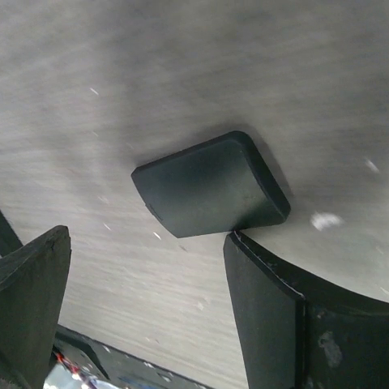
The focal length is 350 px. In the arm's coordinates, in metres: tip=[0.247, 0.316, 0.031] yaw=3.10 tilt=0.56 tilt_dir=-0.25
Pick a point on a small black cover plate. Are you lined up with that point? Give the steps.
Small black cover plate: at (210, 185)
Spot straight below the gripper: (162, 216)
Gap right in the picture ≈ 0.020 m
Gap up in the picture ≈ 0.029 m
Picture right, in the arm's axes = (cos(yaw), sin(yaw)) = (cos(3.10), sin(3.10)) = (-0.999, 0.042)
Picture up, in the arm's axes = (-sin(yaw), cos(yaw)) = (-0.042, -0.999)
Move = gap right × picture right + gap up × picture up = 0.020 × (-0.999, 0.042) + 0.029 × (-0.042, -0.999) = (-0.021, -0.028) m
Goal = tip + move = (0.247, 0.316) + (-0.021, -0.028) = (0.226, 0.288) m
Length of the move = √((-0.021)² + (-0.028)²) = 0.035 m
Lined up (within 0.02 m)? 0.035 ≥ 0.02, so no
